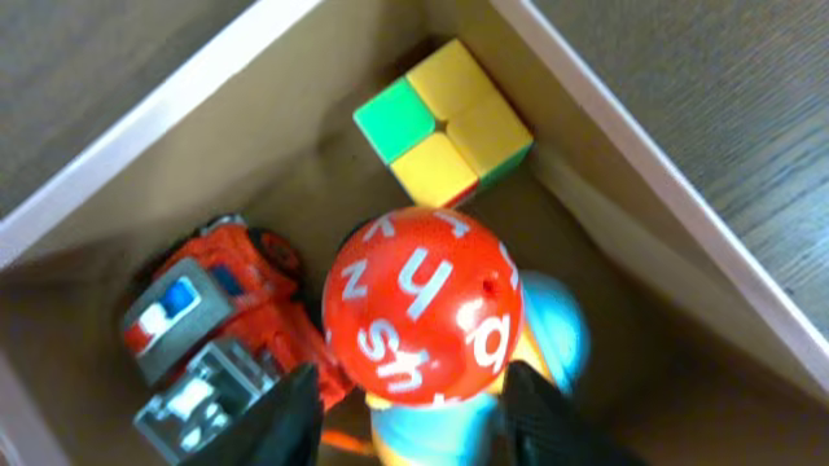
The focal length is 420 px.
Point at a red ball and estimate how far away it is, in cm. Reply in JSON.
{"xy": [424, 303], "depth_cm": 11.0}
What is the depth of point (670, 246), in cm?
12.2
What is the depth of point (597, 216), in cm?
16.0
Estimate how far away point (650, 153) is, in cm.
10.5
